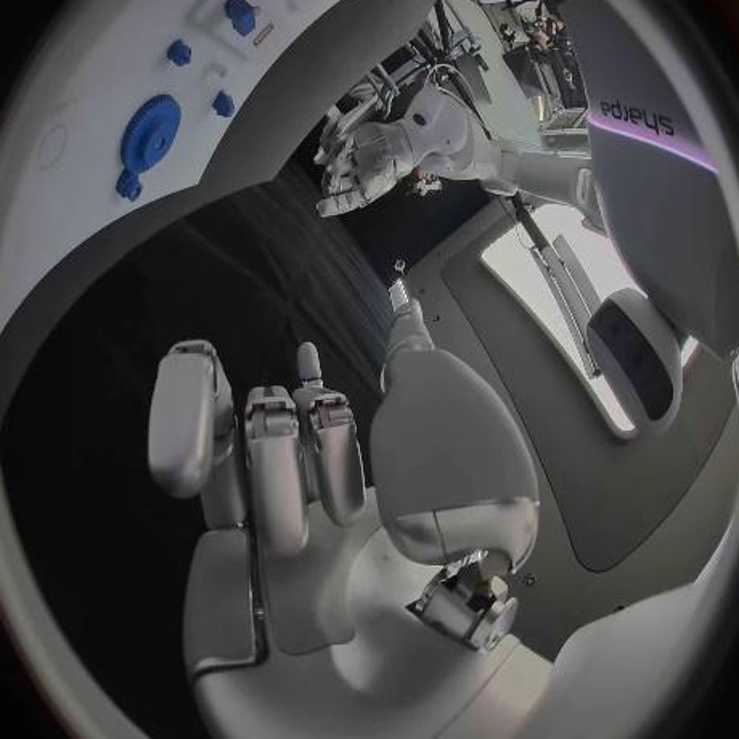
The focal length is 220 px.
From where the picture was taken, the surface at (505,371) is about 1.6 metres away.
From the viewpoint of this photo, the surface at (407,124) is 0.2 metres away.
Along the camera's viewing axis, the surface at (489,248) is 2.2 metres out.
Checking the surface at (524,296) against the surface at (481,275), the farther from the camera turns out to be the surface at (481,275).
